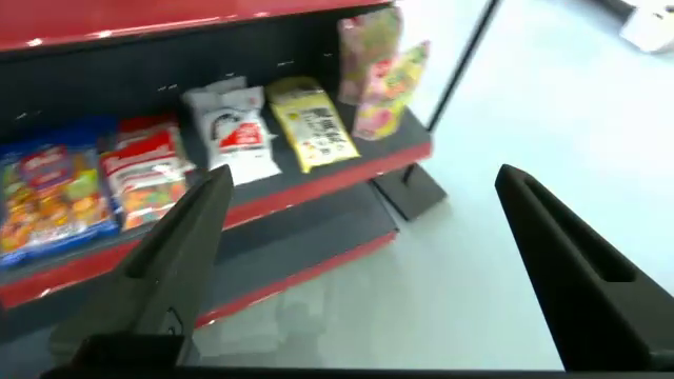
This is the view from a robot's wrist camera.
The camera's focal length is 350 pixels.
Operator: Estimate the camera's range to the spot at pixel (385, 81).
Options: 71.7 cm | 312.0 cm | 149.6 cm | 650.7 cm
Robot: 71.7 cm
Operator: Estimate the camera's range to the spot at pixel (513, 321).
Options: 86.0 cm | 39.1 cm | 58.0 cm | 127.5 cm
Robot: 127.5 cm
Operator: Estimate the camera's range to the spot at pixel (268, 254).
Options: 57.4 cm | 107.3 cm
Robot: 107.3 cm
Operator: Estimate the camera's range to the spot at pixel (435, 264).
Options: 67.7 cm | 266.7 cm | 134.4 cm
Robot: 134.4 cm
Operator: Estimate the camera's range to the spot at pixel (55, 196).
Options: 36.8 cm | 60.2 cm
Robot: 60.2 cm
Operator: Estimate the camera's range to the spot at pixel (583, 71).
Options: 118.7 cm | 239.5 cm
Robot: 239.5 cm
